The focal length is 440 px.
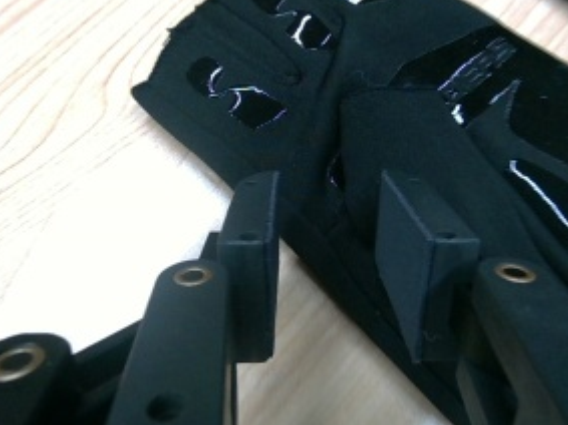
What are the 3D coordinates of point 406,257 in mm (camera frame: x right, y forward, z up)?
(24, 85, -9)

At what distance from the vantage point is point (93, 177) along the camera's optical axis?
0.433 ft

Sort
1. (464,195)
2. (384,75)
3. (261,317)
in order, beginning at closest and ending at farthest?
(261,317), (464,195), (384,75)

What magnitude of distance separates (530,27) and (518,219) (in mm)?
83

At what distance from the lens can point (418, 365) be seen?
0.342 ft

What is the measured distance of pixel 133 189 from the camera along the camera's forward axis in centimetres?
13.0

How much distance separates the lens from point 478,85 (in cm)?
12.2

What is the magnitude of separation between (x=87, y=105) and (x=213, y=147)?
0.051m

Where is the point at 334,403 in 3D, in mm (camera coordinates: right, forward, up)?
(12, 105, -47)

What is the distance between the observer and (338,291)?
11.3cm

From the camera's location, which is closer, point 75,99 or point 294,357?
point 294,357

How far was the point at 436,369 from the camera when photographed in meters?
0.102

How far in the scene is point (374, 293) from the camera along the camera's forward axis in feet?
0.361

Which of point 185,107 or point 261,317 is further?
point 185,107

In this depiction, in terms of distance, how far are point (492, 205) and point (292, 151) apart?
53 mm

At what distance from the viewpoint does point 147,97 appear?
0.457ft

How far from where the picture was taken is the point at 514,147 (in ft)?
0.369

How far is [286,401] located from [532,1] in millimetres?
157

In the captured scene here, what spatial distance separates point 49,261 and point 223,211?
0.050 meters

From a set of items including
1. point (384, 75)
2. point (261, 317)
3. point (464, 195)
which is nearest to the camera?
point (261, 317)

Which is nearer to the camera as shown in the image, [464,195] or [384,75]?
[464,195]

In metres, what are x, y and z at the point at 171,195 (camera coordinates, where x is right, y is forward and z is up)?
(-0.033, 0.129, 0.005)

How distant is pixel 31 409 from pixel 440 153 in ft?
0.331
